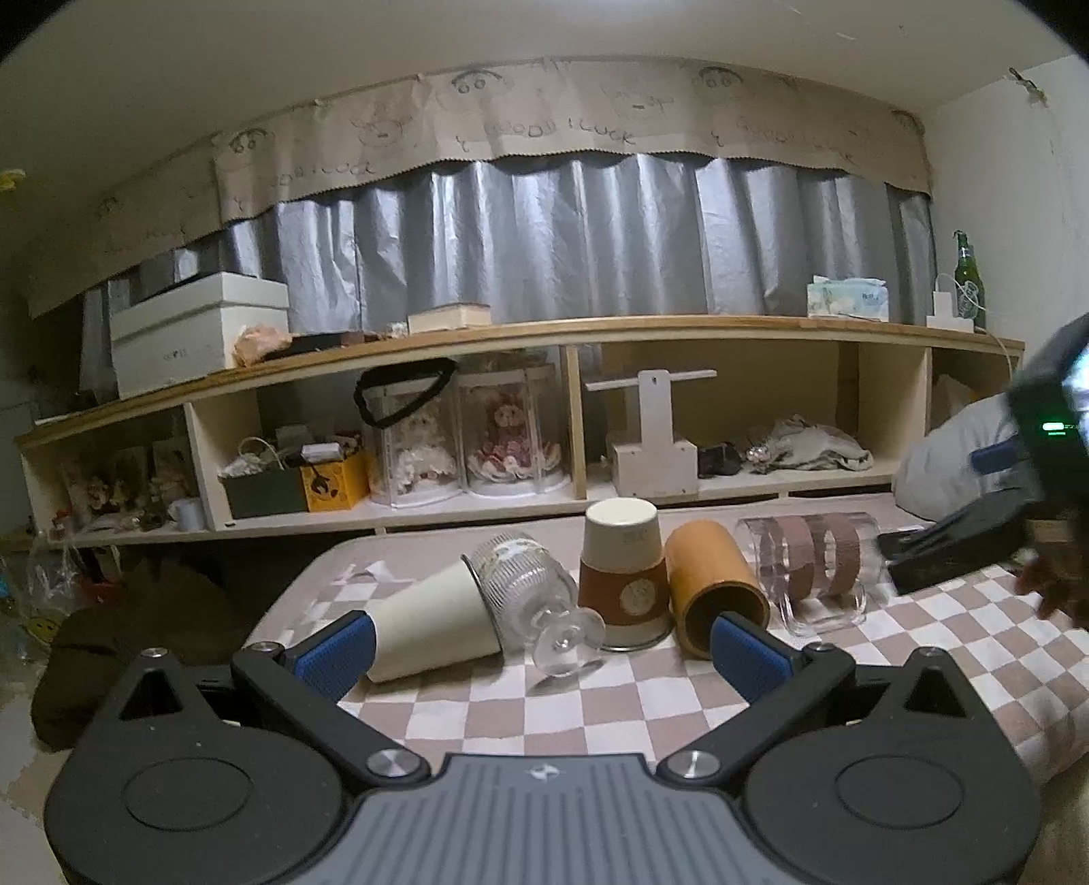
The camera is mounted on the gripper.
I need the cream paper cup at (429, 630) at the brown-sleeved paper cup at (623, 569). Do I move it left or right in the picture?

Right

With respect to the picture, does the checkered cloth at (586, 709) head down or up to reach the brown-sleeved paper cup at (623, 569)?

Up

Can you tell me if the brown-sleeved paper cup at (623, 569) is too wide for a gripper that opens to 9.9 cm?

Nope

What displacement of the cream paper cup at (429, 630), in camera-frame left/right, up/down and forward/back, would make it coincide with the checkered cloth at (586, 709)? A rough figure will do.

Right by 11 cm, down by 5 cm, back by 3 cm

